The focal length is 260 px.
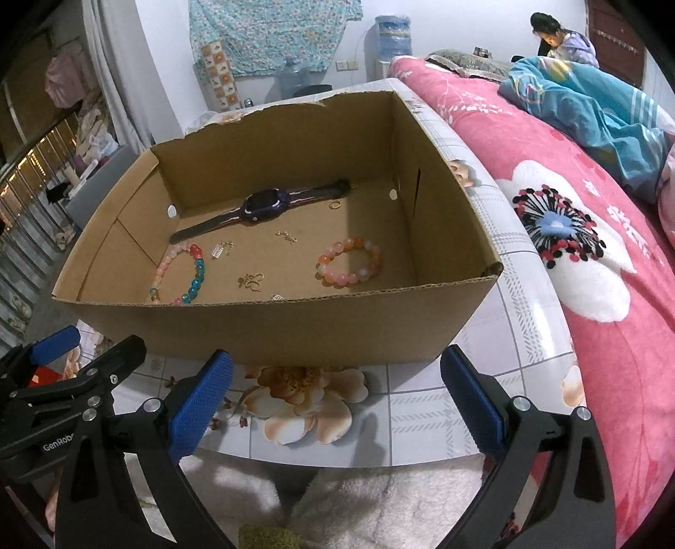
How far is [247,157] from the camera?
10.30 inches

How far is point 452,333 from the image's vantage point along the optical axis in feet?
0.407

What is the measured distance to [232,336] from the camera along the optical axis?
0.125 m

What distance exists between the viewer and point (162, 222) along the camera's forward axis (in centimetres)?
27.3

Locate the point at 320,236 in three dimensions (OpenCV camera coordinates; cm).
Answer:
(-1.4, -4.4, 25.3)

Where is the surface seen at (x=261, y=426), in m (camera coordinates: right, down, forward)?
(-0.053, 0.105, 0.163)

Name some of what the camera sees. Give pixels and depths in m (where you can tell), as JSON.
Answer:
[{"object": "small ring", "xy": [334, 205]}, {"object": "dark smartwatch", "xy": [266, 207], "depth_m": 0.268}, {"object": "gold butterfly charm", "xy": [251, 282], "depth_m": 0.234}, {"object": "blue blanket", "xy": [591, 110]}, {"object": "smaller pink-orange bead bracelet", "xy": [350, 263]}, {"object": "pink flowered bed", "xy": [591, 254]}]

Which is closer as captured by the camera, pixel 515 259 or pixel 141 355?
pixel 141 355

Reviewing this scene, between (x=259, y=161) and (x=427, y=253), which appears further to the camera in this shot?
(x=259, y=161)

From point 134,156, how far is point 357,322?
2.021 m

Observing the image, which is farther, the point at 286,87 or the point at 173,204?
the point at 286,87

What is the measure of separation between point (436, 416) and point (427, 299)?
113 millimetres

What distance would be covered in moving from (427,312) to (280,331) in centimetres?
6.4

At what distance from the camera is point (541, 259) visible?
0.199 m

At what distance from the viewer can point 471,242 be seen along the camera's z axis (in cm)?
10.0

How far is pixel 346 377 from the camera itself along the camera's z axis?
0.583 ft

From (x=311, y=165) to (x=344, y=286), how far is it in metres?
0.151

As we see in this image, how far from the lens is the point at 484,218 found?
22.1 cm
